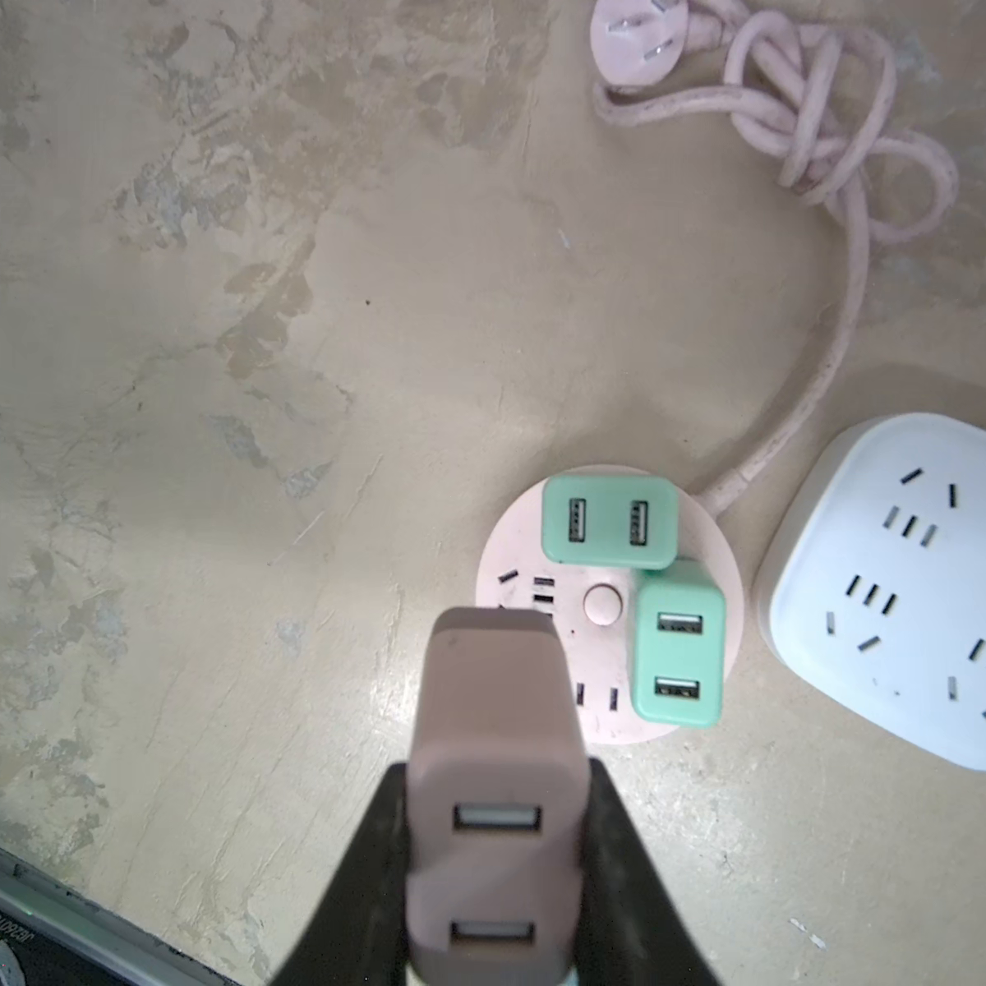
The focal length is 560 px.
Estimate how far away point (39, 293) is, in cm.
30.0
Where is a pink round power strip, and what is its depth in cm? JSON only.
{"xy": [585, 597], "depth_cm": 21.1}
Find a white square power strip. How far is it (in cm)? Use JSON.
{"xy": [957, 577], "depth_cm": 18.4}
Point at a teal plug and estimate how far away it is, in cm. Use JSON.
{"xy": [678, 604], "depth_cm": 16.0}
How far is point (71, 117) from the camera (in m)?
0.292
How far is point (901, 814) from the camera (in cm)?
21.7
